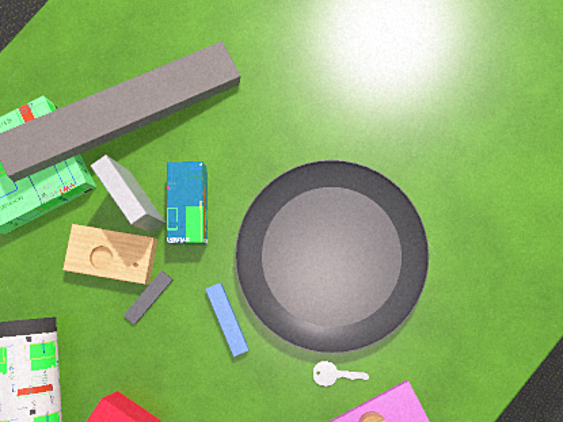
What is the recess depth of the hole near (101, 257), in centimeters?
0.8

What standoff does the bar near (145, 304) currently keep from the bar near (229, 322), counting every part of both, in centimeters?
3.8

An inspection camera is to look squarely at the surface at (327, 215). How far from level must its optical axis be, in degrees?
90

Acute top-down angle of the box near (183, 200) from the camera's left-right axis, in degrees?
89

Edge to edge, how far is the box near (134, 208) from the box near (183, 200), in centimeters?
0.8

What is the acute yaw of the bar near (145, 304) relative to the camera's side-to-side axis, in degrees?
50

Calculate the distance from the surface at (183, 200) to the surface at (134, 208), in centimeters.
6.7

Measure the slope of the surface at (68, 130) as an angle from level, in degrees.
11

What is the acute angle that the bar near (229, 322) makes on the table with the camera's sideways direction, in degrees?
67

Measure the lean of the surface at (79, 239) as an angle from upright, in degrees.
90

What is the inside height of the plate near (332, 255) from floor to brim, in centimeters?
1.7

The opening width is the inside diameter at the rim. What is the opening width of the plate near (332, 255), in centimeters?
19.9

